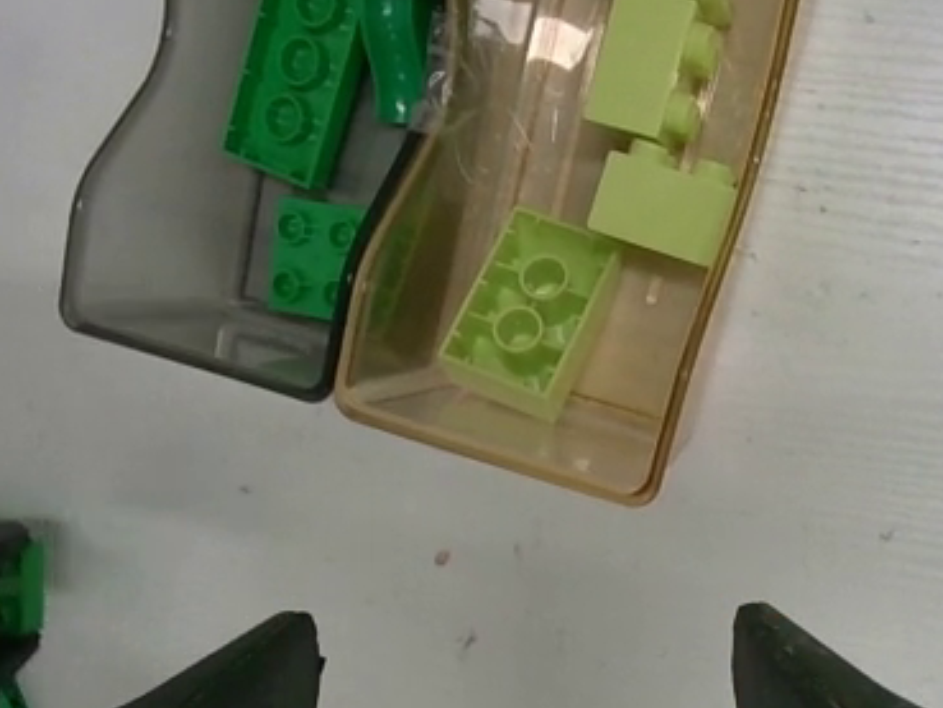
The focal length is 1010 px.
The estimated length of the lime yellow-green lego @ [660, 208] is 3.2 centimeters.
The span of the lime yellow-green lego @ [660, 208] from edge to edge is 1.9 centimeters.
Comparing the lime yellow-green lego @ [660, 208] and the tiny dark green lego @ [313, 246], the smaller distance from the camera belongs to the lime yellow-green lego.
